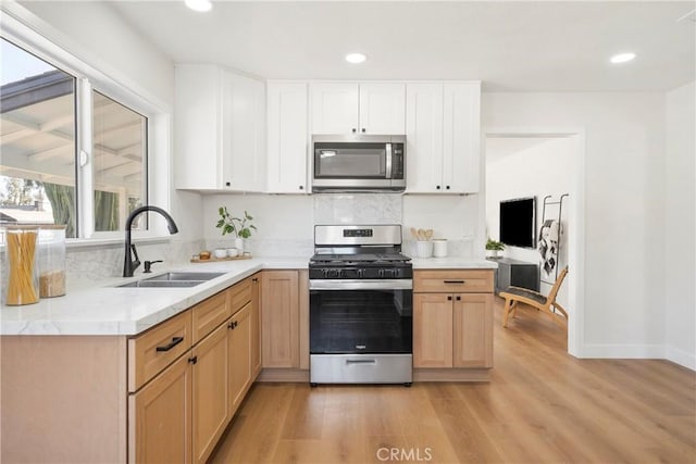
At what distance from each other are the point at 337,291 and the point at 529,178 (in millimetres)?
4437

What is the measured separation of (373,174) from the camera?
9.43 ft

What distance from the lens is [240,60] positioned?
2.63m

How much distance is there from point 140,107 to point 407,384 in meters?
2.76

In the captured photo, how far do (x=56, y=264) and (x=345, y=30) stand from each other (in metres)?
1.96

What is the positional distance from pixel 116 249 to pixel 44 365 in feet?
3.65

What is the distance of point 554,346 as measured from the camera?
140 inches

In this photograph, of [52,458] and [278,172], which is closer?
[52,458]

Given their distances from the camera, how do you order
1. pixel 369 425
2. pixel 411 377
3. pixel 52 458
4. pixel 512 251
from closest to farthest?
pixel 52 458
pixel 369 425
pixel 411 377
pixel 512 251

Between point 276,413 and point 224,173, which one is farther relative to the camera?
point 224,173

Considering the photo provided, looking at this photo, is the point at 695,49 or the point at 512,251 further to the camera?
the point at 512,251

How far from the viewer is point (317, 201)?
3258 millimetres

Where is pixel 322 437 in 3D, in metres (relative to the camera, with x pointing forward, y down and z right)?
(2.03, 1.18, -0.15)

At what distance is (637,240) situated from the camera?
328cm

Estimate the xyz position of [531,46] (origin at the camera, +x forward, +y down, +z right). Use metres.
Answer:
(2.39, -1.25, 1.23)

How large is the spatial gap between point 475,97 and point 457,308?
1.75 metres

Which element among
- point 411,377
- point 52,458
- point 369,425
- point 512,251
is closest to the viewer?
point 52,458

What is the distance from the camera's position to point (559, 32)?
2207 mm

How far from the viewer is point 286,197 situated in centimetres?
326

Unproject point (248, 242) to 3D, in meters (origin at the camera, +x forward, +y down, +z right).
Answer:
(3.25, 0.10, -0.91)

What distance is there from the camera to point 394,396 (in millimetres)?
2535

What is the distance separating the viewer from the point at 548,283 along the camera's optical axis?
16.5 ft

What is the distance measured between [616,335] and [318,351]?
2.77 meters
